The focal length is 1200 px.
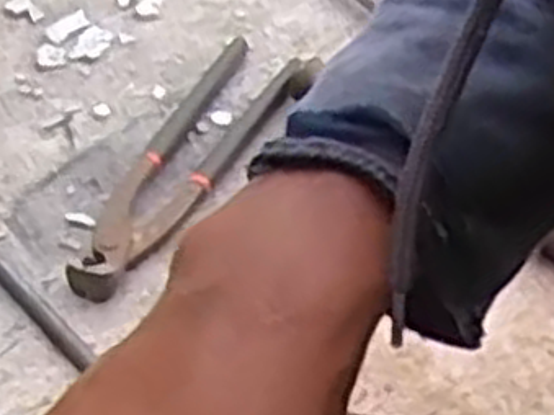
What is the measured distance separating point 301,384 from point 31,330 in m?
0.318

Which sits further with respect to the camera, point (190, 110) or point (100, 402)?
point (190, 110)

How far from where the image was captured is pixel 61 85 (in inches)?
28.79

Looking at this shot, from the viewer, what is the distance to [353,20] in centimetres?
81.1

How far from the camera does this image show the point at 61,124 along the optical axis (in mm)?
706

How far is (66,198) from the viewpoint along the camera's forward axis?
0.667 metres

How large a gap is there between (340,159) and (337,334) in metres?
0.048

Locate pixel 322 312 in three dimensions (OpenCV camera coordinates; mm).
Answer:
(12, 27, 310)

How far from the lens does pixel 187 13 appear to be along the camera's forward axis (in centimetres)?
79.7

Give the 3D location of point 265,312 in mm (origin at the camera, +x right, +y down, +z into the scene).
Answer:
(-3, 27, 314)

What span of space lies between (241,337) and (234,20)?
1.676 ft

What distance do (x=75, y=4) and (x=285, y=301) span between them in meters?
0.520

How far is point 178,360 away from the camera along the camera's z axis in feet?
1.044

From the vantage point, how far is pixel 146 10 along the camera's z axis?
0.794 metres

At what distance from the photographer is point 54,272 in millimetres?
624

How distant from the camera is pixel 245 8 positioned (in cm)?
80.8

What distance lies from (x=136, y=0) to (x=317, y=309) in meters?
0.526

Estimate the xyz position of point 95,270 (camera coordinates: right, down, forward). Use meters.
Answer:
(-0.093, 0.032, 0.609)

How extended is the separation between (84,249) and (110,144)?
89 millimetres
